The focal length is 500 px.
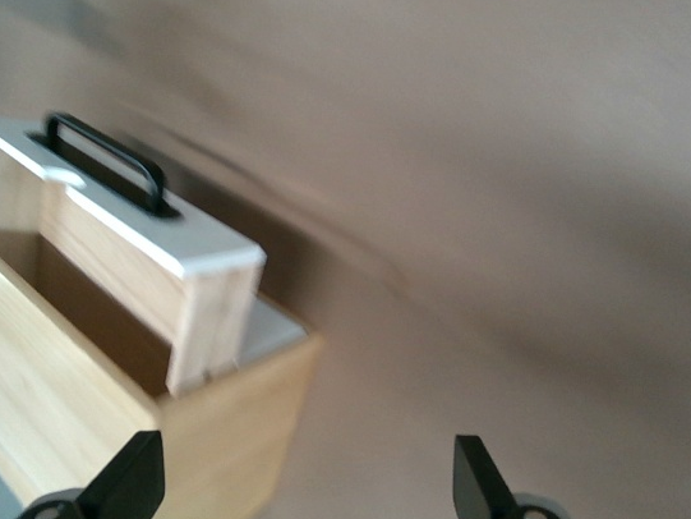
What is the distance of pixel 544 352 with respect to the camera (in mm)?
391

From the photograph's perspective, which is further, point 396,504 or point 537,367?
point 396,504

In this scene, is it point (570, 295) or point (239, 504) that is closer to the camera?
point (570, 295)

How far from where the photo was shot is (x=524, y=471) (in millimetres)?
417

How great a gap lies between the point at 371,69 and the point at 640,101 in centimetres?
21.2

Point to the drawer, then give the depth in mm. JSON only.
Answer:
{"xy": [127, 219], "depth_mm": 371}

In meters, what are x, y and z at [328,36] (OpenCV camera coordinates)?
(-0.015, -0.202, 0.449)

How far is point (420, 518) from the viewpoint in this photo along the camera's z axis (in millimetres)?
488

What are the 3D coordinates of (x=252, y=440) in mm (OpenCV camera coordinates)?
(-93, 181, 492)

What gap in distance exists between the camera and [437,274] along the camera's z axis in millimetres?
431

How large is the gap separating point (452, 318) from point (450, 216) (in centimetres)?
8.9

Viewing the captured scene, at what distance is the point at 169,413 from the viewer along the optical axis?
366mm

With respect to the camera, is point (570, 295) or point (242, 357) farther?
point (242, 357)

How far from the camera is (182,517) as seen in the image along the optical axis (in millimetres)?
450

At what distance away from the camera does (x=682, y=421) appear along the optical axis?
34.4 cm

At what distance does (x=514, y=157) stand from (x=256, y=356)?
275 mm

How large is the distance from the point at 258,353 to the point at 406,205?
0.618ft

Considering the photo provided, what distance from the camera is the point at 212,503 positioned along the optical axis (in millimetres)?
489
